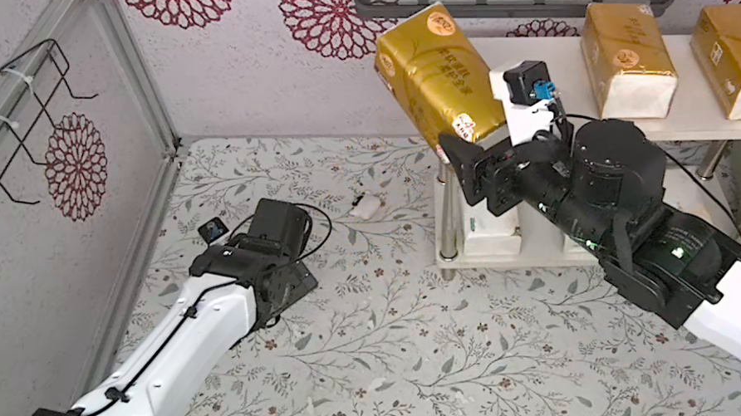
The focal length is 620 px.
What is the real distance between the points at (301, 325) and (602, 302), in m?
0.488
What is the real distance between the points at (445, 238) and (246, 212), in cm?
40.2
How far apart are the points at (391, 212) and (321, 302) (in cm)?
21.6
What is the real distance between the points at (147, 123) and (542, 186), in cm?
93.5
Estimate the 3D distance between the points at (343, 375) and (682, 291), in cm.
59.6
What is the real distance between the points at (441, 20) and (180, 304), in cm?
37.4
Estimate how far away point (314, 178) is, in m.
1.188
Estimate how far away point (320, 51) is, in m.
1.129
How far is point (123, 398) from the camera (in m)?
0.457
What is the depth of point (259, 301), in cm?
60.9
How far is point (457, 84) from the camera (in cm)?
61.0
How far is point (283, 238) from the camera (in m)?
0.693
